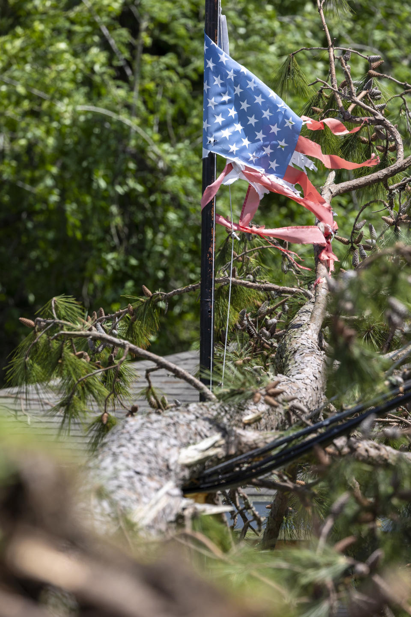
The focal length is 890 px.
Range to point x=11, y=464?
2.24m
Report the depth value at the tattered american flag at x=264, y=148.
3.84m
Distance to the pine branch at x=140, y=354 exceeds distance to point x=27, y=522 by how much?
0.83m
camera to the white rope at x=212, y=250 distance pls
3.82m
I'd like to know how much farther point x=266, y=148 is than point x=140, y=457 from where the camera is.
1.14m
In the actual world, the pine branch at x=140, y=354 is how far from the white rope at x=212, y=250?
0.91m
